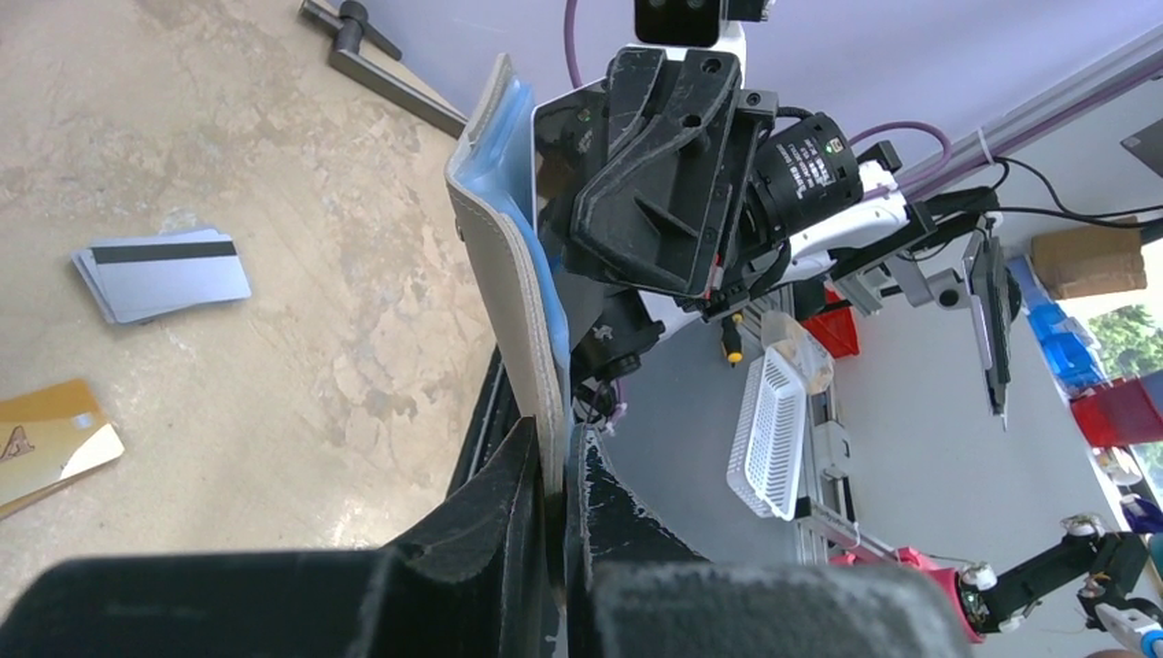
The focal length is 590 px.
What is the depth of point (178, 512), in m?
0.37
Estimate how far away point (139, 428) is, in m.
0.38
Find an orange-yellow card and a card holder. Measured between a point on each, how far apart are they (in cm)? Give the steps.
Orange-yellow card: pixel (48, 432), depth ≈ 33.5 cm
Card holder: pixel (514, 262), depth ≈ 12.4 cm
Gap in the image plane ≈ 30.4 cm
Depth gap = 33.5 − 12.4 = 21.1 cm
Total distance = √(gap in the image plane² + depth gap²) = √(30.4² + 21.1²) = 37.0 cm
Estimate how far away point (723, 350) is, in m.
0.91
